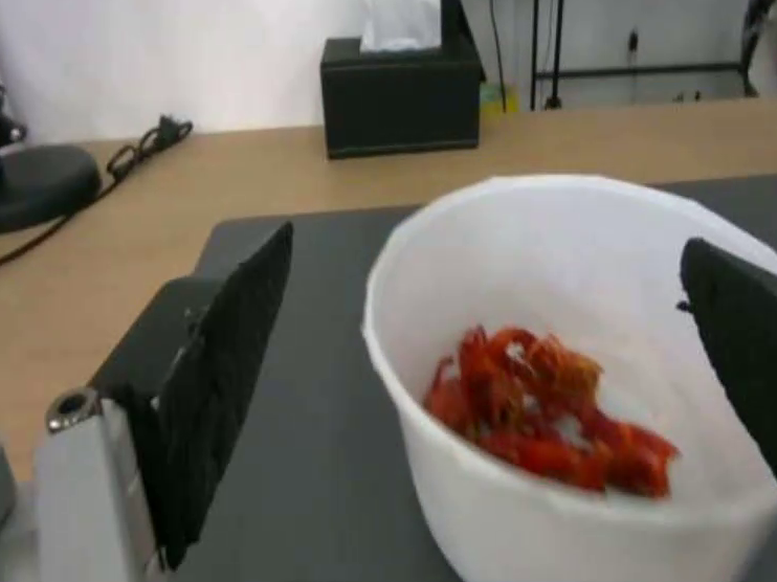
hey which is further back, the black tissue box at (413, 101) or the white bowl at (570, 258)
The black tissue box sits farther back.
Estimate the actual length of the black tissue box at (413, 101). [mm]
That's around 195 mm.
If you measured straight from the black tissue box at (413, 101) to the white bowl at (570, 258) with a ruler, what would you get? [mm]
Around 347 mm, point to point.
